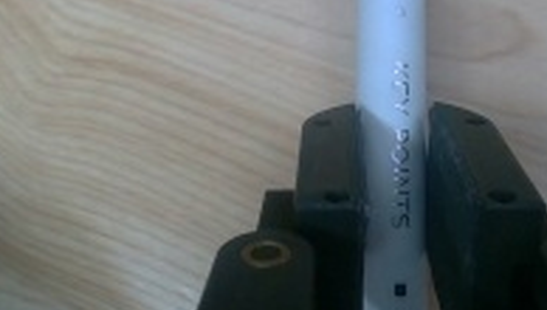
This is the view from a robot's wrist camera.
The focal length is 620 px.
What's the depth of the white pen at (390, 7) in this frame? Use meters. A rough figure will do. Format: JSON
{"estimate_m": 0.10}

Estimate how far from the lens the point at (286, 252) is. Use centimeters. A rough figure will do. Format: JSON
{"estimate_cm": 7}

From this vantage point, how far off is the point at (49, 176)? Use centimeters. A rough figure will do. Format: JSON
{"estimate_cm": 14}

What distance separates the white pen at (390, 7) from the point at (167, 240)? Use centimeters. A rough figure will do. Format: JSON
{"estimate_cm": 7}

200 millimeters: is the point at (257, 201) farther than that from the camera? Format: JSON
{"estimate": false}

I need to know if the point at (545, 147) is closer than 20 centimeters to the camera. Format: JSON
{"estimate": true}

